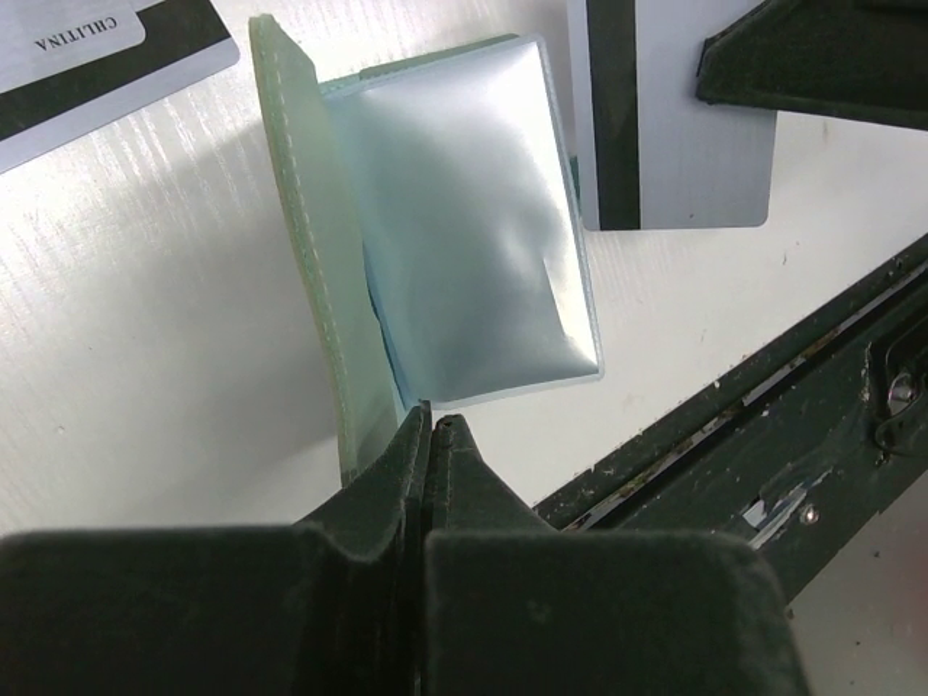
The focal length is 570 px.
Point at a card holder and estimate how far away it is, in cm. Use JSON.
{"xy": [424, 167], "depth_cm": 15.1}
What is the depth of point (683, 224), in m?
0.17
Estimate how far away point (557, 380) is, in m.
0.17
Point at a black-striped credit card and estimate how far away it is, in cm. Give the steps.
Location: (672, 160)
Edge pixels: (575, 116), (752, 110)
Size in the image = sqrt((752 - 575)^2 + (116 - 110)^2) = 177 px
Actual size ≈ 4.6 cm
Distance from the camera = focal length * actual size / size in the image = 570 * 4.6 / 177 = 14.8 cm
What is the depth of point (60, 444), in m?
0.14
